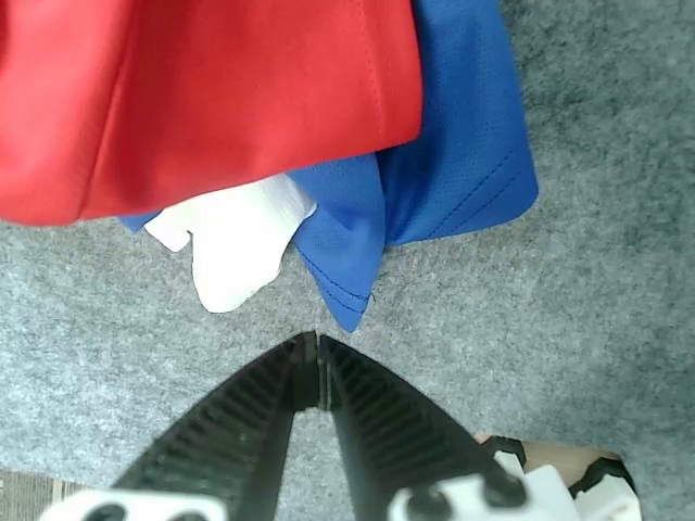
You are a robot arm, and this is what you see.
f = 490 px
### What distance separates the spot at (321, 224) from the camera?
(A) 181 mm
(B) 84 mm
(A) 181 mm

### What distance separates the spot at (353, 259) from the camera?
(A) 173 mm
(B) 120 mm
(A) 173 mm

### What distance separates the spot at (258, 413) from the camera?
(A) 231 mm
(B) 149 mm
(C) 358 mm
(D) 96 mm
(D) 96 mm

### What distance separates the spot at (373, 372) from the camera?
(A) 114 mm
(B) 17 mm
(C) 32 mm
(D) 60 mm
(A) 114 mm

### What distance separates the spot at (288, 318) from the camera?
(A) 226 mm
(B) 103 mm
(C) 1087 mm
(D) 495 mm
(A) 226 mm

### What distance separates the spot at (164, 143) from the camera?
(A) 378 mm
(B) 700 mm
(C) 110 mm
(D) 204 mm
(C) 110 mm

